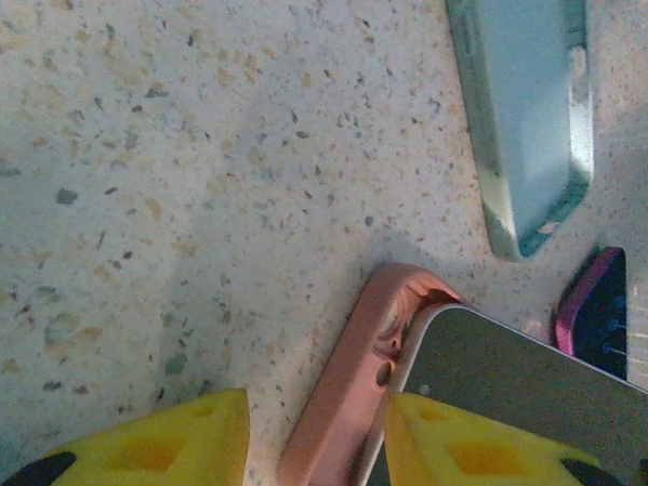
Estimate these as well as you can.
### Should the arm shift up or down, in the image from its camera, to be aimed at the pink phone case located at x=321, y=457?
Down in the wrist-cam view.

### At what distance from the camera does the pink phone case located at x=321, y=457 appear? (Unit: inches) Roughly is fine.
4 inches from the camera.

